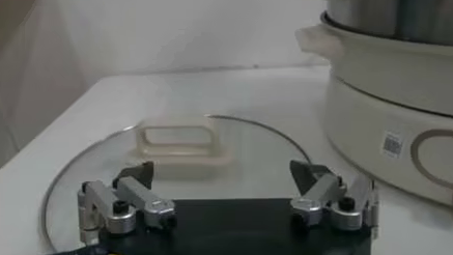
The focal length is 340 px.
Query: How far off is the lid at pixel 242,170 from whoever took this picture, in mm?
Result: The camera is 380 mm from the lid at pixel 242,170.
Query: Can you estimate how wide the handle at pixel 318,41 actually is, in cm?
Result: About 3.1 cm.
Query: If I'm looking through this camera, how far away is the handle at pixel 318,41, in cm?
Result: Estimated at 36.1 cm.
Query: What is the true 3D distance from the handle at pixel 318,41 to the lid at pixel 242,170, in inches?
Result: That's roughly 6.4 in.
